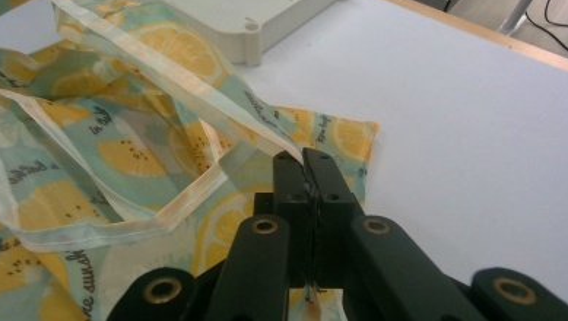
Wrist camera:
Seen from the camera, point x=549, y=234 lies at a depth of 0.210 metres.
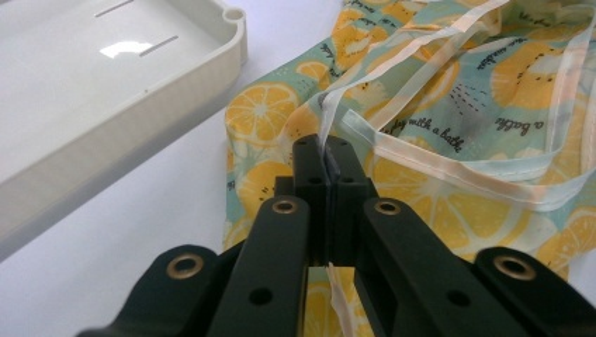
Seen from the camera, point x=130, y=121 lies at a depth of 0.178 metres.
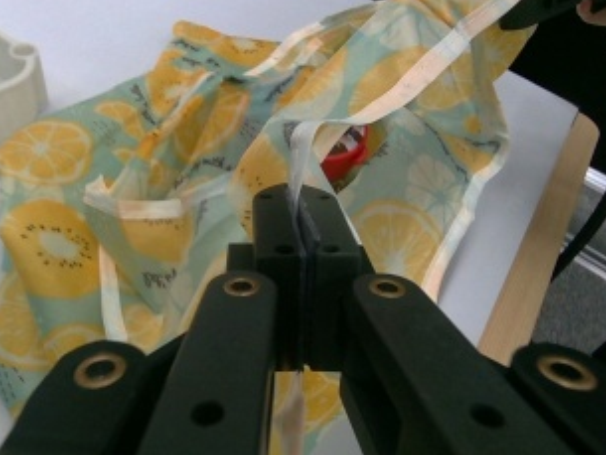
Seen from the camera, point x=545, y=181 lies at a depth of 0.375 metres.
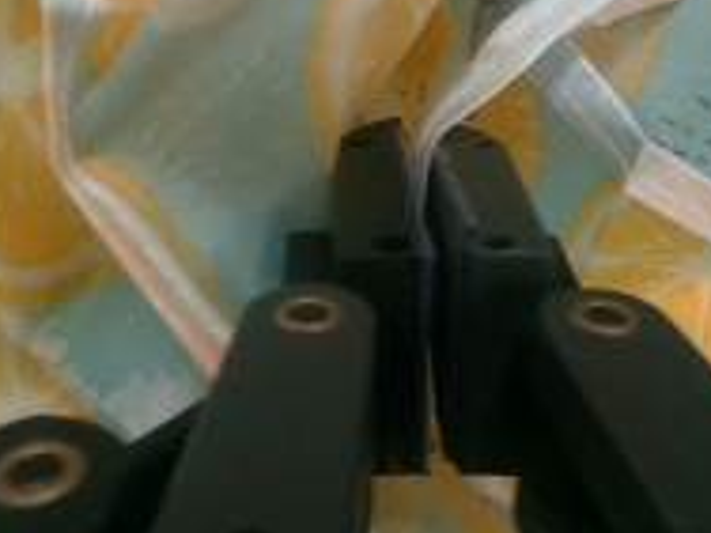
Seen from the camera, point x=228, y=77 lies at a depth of 0.088 metres.
